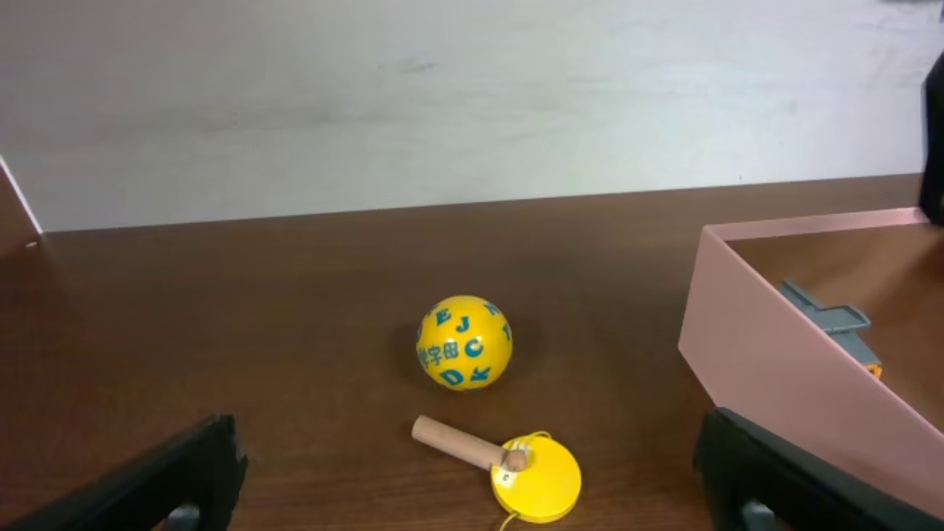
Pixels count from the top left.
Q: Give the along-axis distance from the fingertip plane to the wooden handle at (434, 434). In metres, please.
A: 0.143 metres
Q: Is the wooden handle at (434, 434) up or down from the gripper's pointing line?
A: down
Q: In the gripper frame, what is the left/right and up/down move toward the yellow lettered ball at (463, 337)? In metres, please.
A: 0.007 metres left, then 0.111 metres down
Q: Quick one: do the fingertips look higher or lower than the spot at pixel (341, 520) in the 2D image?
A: higher
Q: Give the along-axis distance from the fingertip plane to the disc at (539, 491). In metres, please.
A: 0.106 metres
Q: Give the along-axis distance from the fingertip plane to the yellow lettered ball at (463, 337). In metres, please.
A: 0.196 metres
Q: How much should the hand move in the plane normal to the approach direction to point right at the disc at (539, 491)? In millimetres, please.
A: 35 millimetres right, then 149 millimetres down
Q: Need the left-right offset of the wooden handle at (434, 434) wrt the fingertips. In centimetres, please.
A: 2.3 centimetres left
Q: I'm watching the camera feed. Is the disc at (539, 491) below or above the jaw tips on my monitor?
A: below
